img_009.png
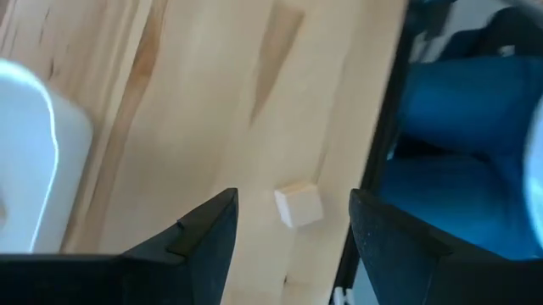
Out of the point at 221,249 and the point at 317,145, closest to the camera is the point at 221,249.
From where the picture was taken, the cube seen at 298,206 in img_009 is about 24.5 cm away.
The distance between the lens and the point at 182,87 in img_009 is 23.2 cm.
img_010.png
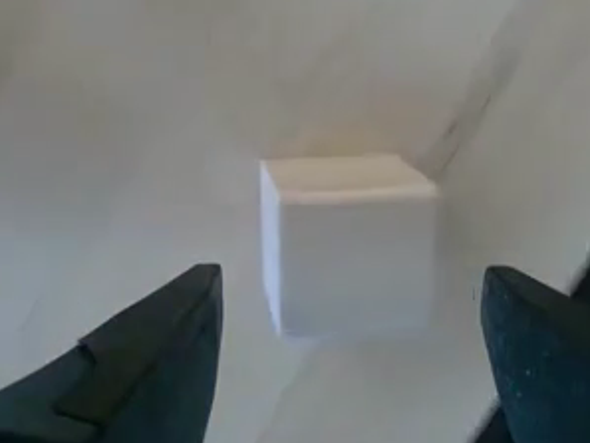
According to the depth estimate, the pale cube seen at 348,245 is 11.7 cm from the camera.
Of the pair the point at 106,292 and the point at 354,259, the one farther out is the point at 106,292.
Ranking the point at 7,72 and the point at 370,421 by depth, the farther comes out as the point at 370,421.
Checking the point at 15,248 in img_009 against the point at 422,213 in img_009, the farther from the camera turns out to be the point at 422,213 in img_009.
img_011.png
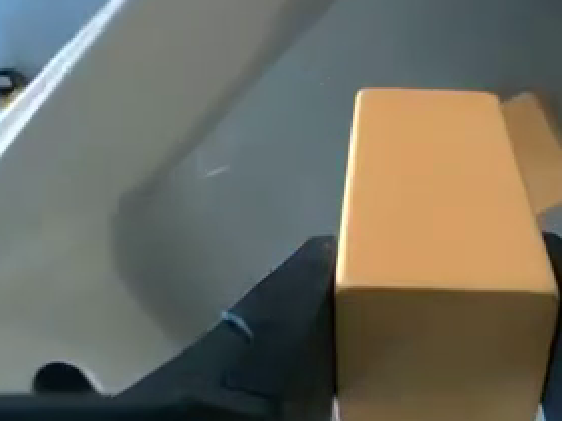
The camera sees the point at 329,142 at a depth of 21.4 cm.
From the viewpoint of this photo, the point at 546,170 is 15.5 cm away.
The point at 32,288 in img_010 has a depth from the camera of 14.6 cm.
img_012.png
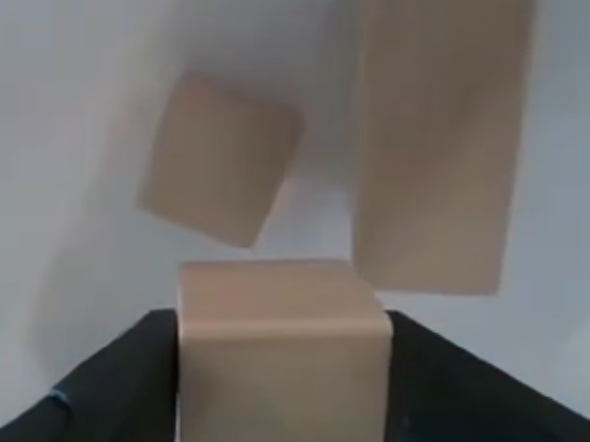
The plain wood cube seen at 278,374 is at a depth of 9.3 cm.
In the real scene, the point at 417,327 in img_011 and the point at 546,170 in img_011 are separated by 8.7 cm, point to point.
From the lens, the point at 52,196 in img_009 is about 19.6 cm away.
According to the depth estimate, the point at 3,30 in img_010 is 12.8 cm from the camera.
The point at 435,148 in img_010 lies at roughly 14.9 cm from the camera.
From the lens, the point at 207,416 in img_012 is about 9.3 cm away.
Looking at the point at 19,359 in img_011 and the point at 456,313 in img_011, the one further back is the point at 19,359 in img_011.
